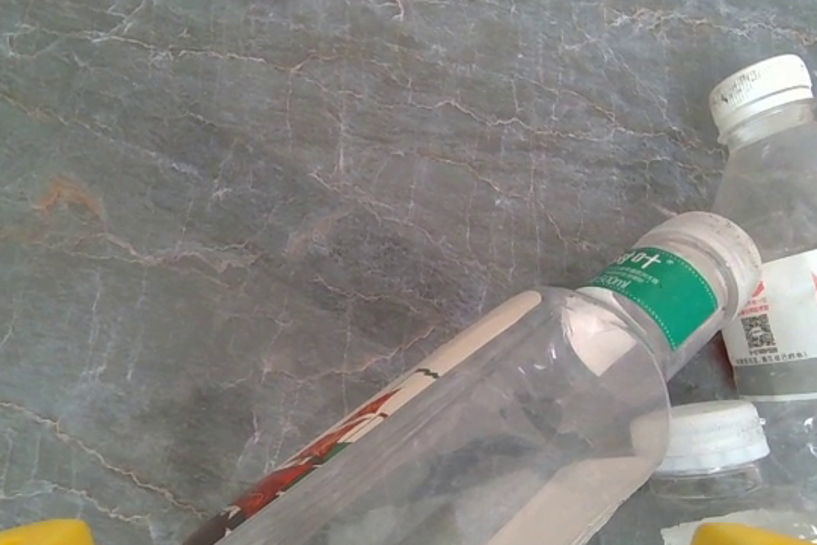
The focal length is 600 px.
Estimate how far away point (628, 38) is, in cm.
24.9
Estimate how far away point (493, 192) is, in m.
0.22
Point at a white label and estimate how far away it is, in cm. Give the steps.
Pixel: (801, 340)
Edges: (797, 255), (797, 397)
Apparent size = 397 − 255 = 142 px
Physical size ≈ 4.9 cm
Depth = focal length × physical size ÷ apparent size = 600 × 4.9 ÷ 142 = 20.7 cm
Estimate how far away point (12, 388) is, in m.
0.17
